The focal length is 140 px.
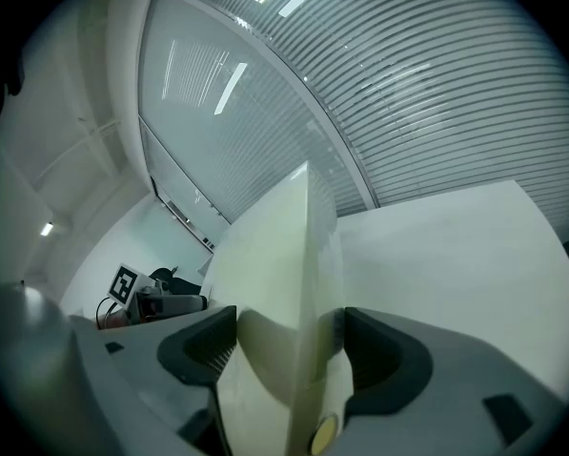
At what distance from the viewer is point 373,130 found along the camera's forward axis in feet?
1.067

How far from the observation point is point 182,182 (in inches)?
46.39

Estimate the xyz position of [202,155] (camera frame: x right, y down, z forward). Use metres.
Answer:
(-0.505, -0.449, 0.777)

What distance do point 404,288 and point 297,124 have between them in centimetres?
54.0

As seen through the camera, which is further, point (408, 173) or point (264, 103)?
point (264, 103)

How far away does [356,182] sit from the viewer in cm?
44.0

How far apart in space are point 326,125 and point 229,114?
422mm

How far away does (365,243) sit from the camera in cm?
35.9

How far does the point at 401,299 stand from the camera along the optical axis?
0.200m

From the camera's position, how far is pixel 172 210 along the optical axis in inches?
98.72

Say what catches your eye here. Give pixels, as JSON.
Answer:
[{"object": "folder", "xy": [281, 301]}]

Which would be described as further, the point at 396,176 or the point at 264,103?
the point at 264,103

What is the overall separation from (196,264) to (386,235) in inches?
122.78

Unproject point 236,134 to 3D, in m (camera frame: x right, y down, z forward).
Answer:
(-0.213, -0.415, 0.565)

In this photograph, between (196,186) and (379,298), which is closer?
(379,298)

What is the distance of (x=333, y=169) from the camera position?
47.5 centimetres

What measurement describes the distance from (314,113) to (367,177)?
265mm

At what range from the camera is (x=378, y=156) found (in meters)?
0.363
